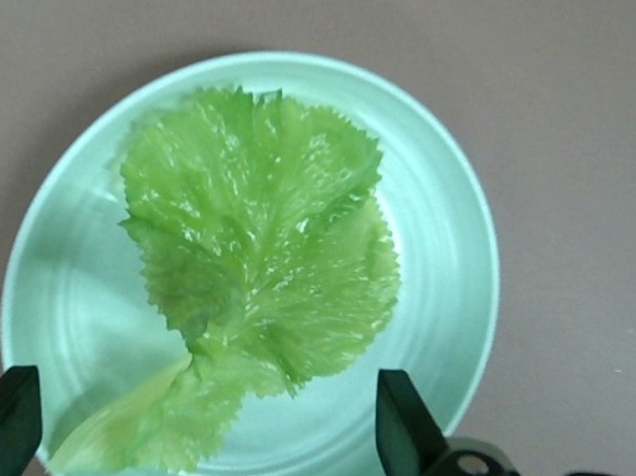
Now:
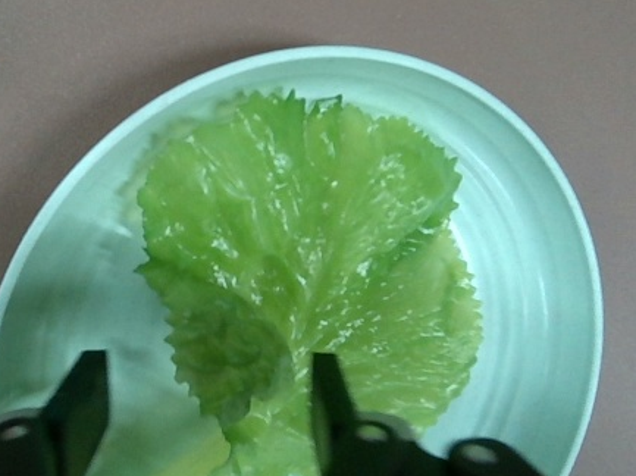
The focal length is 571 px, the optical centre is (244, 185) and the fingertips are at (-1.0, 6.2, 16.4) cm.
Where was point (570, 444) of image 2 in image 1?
[475, 368]
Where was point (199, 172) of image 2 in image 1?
[166, 150]
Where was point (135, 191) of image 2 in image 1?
[119, 165]
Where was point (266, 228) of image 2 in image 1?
[220, 193]
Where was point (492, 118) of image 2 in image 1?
[403, 107]
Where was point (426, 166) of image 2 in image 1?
[348, 144]
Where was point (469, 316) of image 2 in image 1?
[389, 265]
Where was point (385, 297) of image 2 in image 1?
[321, 250]
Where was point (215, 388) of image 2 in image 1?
[178, 309]
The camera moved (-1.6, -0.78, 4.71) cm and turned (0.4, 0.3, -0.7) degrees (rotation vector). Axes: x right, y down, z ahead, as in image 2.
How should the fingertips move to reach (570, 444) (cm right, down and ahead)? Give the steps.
Match in image 1: (475, 368)
Lens distortion: small
Without the rotation = (475, 368) rotated by (-0.4, -0.3, 0.7) degrees = (470, 375)
Parallax in x = 470 - 570 = -100 px
Pixels from centre = 470 - 244 = 226 px
Depth = (focal length × move right - pixels from centre × move ahead) / parallax = (571 × (-1.6) - 226 × 4.71) / (-100) = (-913.6 - 1064.46) / (-100) = -1978.06 / (-100) = 19.8 cm
Right of the camera ≈ 11.5 cm
Down from the camera ≈ 9.0 cm
From the fingertips = (right, down, depth) - fingertips = (11.5, 9.0, 19.8) - (-1.0, 6.2, 16.4) = (12.5, 2.8, 3.4) cm
Is that point where the fingertips would close? no
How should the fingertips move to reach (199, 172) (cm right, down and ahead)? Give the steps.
Match in image 1: (166, 150)
Lens distortion: small
Without the rotation = (166, 150) rotated by (-0.4, -0.3, 0.7) degrees = (163, 153)
Parallax in x = 163 - 199 = -36 px
Pixels from centre = 163 - 244 = -81 px
Depth = (focal length × move right - pixels from centre × move ahead) / parallax = (571 × (-1.6) - (-81) × 4.71) / (-36) = (-913.6 - (-381.51)) / (-36) = -532.09 / (-36) = 14.8 cm
Right of the camera = (x - centre x) × depth / focal length = (199 - 244) × 14.8 / 571 = -1.2 cm
Down from the camera = (y - centre y) × depth / focal length = (172 - 185) × 14.8 / 571 = -0.3 cm
From the fingertips = (right, down, depth) - fingertips = (-1.2, -0.3, 14.8) - (-1.0, 6.2, 16.4) = (-0.2, -6.5, -1.6) cm
Is that point where the fingertips would close? no
